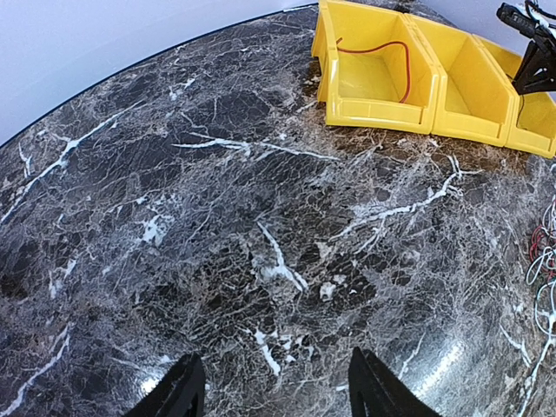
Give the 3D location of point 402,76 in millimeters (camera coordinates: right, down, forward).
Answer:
(163, -165, 318)

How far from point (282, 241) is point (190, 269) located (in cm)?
8.2

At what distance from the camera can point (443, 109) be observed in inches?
10.68

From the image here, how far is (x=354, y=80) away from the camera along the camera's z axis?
1.142 ft

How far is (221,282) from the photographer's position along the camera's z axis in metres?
0.236

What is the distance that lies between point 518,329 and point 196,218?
0.349 metres

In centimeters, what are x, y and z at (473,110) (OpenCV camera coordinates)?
(28.3, -13.8, 33.4)

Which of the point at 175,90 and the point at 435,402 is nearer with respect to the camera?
the point at 435,402

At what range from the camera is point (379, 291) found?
239mm

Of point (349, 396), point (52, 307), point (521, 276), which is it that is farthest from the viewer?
point (521, 276)

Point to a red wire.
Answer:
[407, 65]

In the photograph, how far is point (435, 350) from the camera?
8.48 inches

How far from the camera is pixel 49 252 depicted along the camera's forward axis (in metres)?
0.235

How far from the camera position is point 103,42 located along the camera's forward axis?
0.319m

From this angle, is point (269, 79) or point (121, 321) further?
point (269, 79)

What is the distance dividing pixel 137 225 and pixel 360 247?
0.659 feet

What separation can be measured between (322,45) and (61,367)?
430 mm

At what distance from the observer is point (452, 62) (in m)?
0.364
